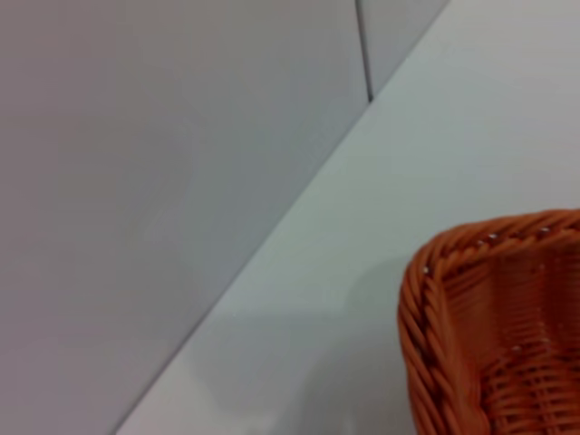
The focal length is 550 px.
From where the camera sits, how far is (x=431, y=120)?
0.443 meters

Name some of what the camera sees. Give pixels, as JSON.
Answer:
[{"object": "basket", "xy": [507, 343]}]

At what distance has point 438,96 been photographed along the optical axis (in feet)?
1.492

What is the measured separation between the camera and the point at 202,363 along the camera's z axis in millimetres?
366

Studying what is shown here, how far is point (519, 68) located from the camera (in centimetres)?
45.4

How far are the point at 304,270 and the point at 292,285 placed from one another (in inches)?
0.58

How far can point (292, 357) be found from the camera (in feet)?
1.174

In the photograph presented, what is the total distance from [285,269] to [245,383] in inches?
3.30

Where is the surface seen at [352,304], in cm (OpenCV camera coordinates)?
(4.6, 5.7, 37.2)

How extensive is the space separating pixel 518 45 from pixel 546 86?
0.162ft

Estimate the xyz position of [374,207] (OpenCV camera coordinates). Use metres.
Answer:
(0.067, -0.010, 0.410)

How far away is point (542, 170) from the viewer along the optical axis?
0.402 m

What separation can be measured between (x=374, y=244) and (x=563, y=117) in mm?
177

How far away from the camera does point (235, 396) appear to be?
13.84 inches

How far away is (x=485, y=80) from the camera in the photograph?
45.4 centimetres
